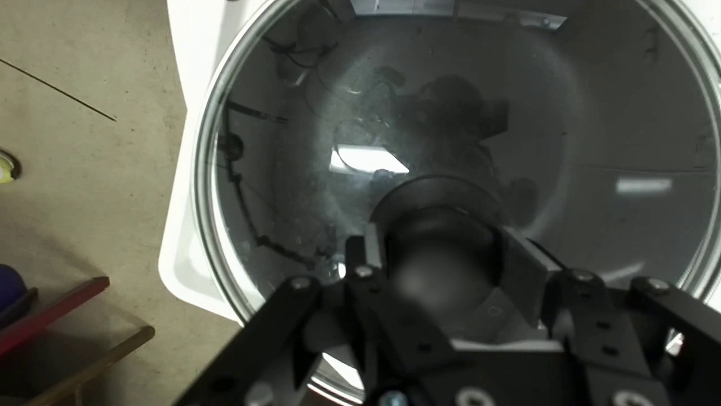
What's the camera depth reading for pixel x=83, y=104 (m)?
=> roughly 1.18 m
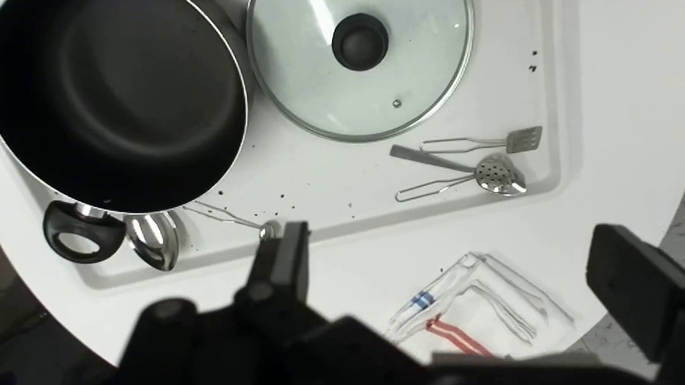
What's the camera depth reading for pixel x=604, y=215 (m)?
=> roughly 0.67 m
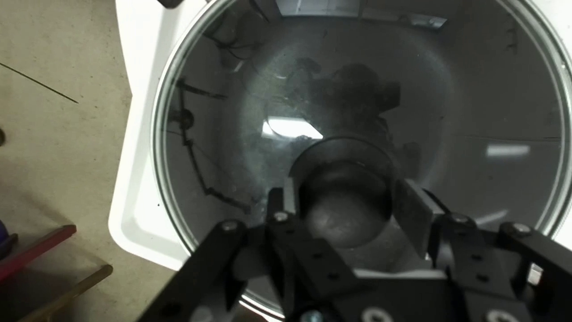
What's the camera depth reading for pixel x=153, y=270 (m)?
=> roughly 1.36 m
